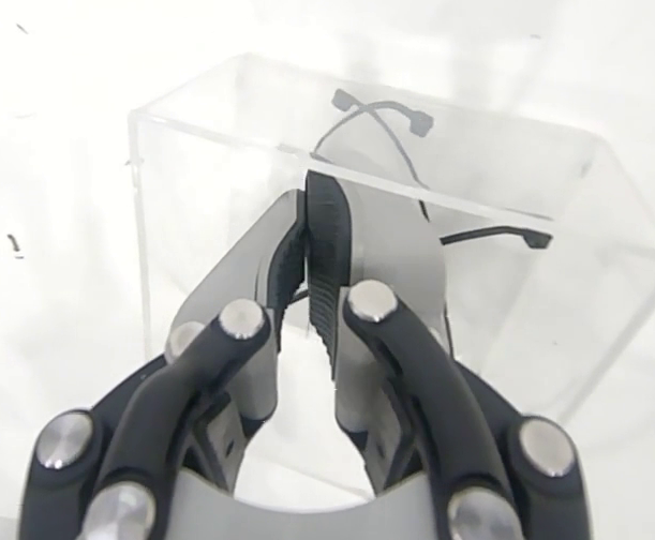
<question>What is the depth value of point (324, 68)?</question>
<answer>approximately 4.3 inches</answer>
<question>How far away from the viewer does point (457, 100) sit?</question>
<answer>approximately 4.2 inches</answer>
<question>I wonder if point (26, 59) is further away from the camera than point (381, 80). (Y/N)</question>
<answer>Y</answer>
<question>Distance of point (474, 84) from the lens?</question>
<answer>approximately 4.0 inches</answer>
<question>Camera-to-point (41, 8) range?</question>
<answer>approximately 4.6 inches</answer>
<question>How far apart are point (324, 68) and point (560, 297) in real space, point to point?</question>
<answer>approximately 3.4 inches</answer>
<question>Please tell me the depth of point (560, 297) as seen from the camera.</question>
<answer>approximately 5.2 inches</answer>
